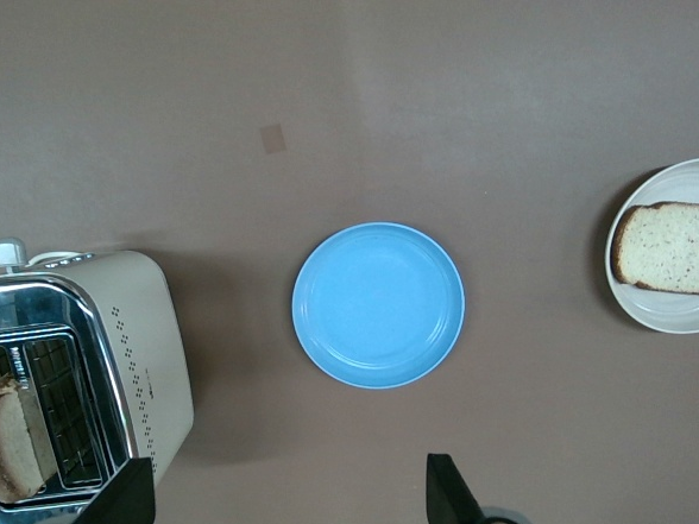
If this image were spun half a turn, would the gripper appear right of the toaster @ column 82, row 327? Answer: no
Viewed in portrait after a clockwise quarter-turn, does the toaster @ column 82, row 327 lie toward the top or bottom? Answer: top
